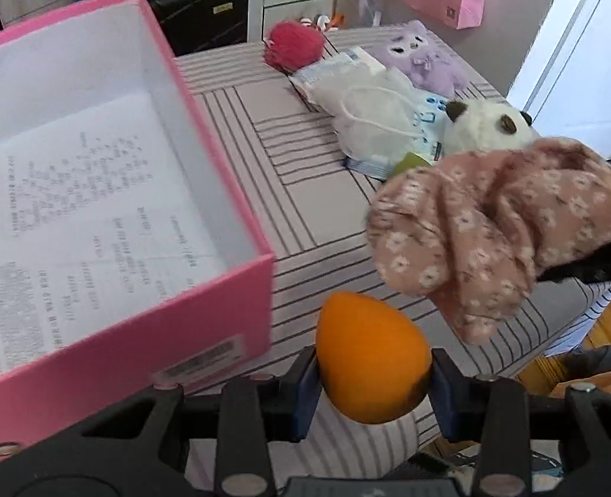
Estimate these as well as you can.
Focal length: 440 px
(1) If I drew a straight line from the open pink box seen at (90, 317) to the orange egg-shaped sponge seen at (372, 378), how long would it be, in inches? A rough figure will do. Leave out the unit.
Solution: 8
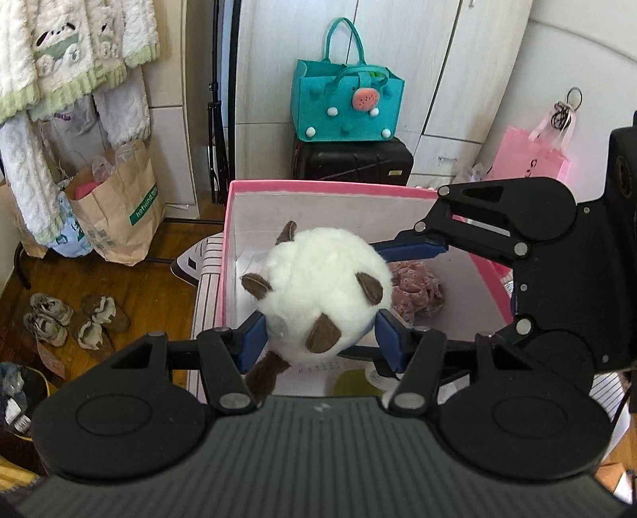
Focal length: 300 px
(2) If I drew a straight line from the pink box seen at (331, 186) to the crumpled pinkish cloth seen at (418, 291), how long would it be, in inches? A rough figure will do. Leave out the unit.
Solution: 5
